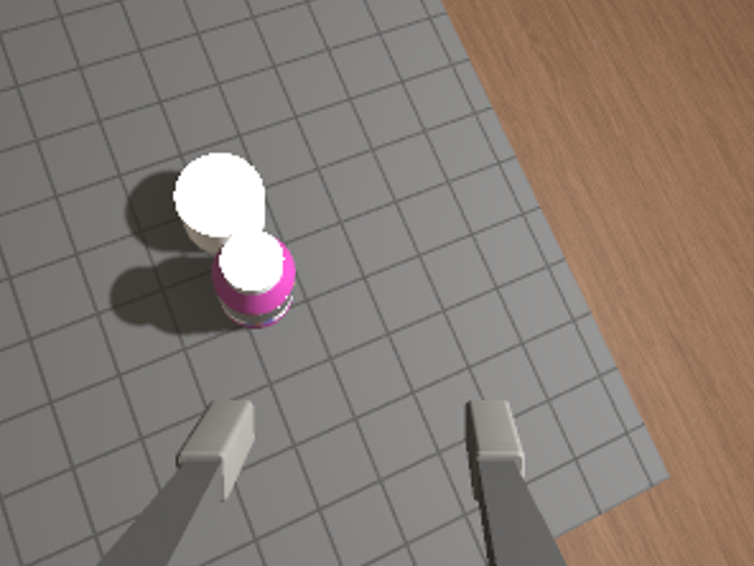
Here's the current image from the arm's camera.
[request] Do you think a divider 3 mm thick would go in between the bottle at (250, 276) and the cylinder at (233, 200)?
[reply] Yes
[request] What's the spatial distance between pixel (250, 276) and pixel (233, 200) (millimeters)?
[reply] 69
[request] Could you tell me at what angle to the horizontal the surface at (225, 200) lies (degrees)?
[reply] 0
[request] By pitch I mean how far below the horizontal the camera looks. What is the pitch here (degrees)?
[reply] 77
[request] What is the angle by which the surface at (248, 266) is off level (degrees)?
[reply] 0
